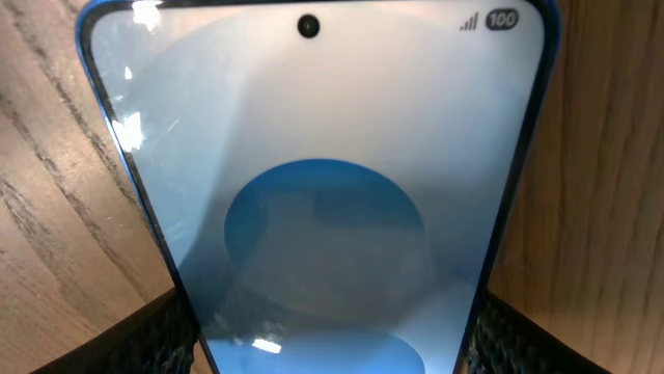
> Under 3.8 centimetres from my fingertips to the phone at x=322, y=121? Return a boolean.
false
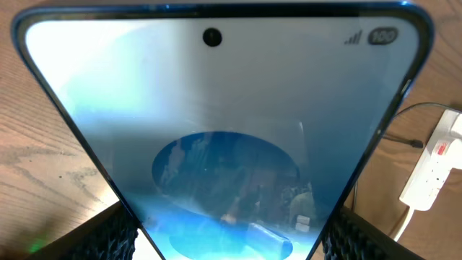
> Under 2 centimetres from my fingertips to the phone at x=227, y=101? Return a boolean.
false
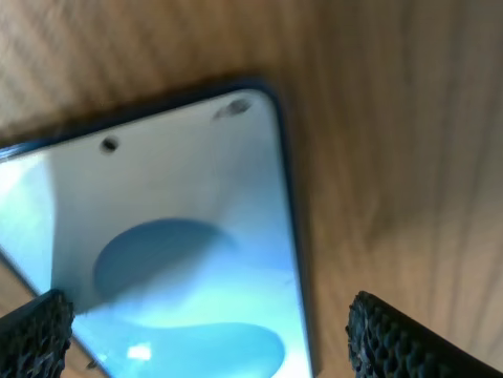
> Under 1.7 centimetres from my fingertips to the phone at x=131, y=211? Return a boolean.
false
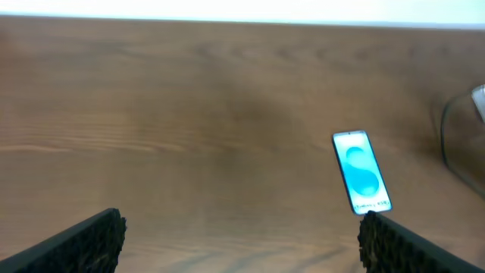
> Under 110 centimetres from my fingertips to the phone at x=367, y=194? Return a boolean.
true
